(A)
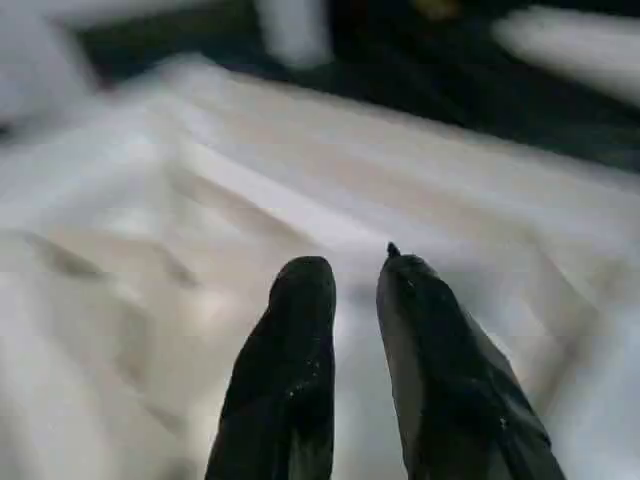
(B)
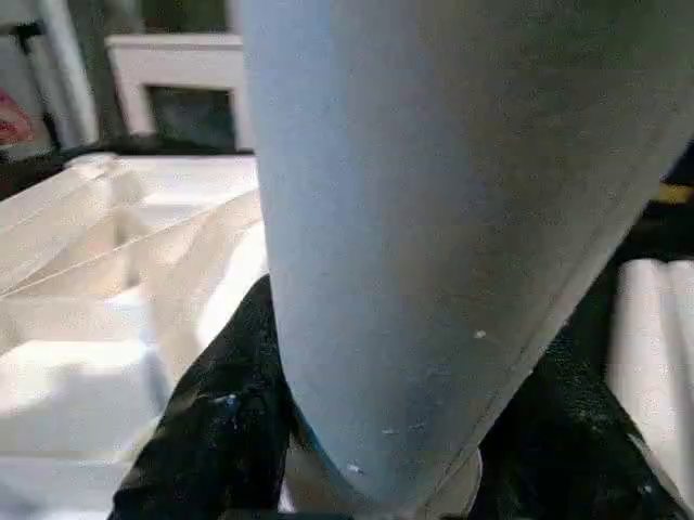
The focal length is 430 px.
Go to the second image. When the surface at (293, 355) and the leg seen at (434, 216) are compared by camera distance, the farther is the surface at (293, 355).
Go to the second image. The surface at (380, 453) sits 74 mm from the camera.
